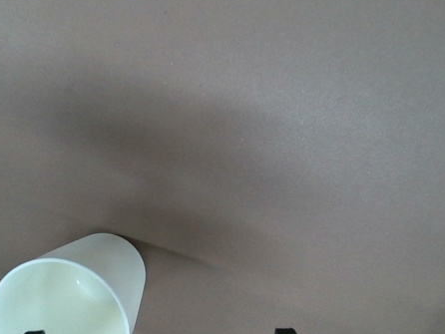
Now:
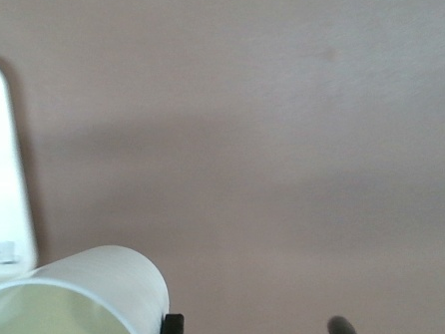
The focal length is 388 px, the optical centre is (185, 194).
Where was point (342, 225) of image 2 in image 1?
[33, 245]
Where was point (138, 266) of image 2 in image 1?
moved
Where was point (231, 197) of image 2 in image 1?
out of view
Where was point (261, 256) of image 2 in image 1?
out of view
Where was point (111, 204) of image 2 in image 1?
out of view
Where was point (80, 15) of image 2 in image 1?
out of view
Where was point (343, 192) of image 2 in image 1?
[44, 207]
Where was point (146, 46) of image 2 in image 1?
out of view
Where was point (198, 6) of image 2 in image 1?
out of view
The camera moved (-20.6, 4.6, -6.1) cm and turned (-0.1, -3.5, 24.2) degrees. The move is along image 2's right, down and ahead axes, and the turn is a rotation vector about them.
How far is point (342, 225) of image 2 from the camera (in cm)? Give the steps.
Same point in image 1: (33, 245)
Lens distortion: small
Corrected for the turn = (33, 245) rotated by (0.1, 3.5, -24.2) degrees = (92, 295)
Parallax in x = 92 - 342 = -250 px
Pixels from centre = 92 - 185 = -93 px
Depth = (focal length * move right - pixels from centre * move ahead) / parallax = (388 * (-20.6) - (-93) * (-6.1)) / (-250) = (-7992.8 - 567.3) / (-250) = -8560.1 / (-250) = 34.2 cm
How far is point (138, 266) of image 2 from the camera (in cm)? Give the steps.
Same point in image 1: it moved, so can't triangulate
Estimated depth ~ 17.2 cm
